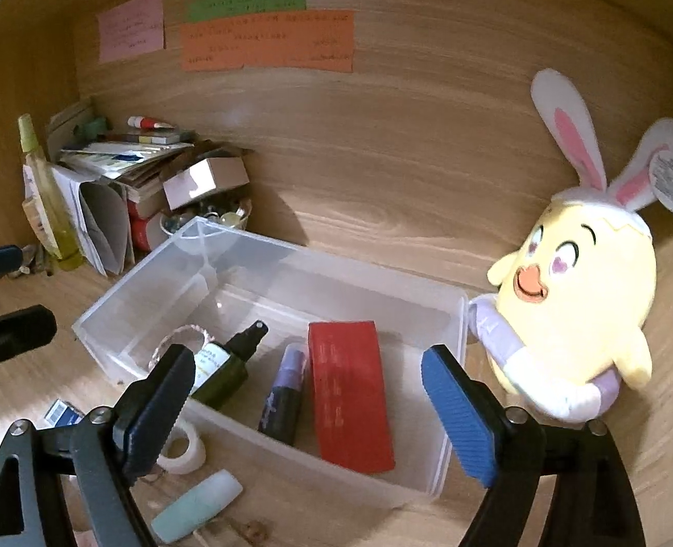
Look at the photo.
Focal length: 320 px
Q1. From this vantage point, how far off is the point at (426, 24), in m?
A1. 0.208 m

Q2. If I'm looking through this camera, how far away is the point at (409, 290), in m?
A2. 0.253 m

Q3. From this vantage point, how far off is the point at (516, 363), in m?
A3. 0.187 m

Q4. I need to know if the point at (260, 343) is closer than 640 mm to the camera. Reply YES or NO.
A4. YES

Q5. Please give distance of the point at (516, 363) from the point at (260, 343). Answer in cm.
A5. 21.2 cm

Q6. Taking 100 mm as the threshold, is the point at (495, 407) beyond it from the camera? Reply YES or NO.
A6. NO

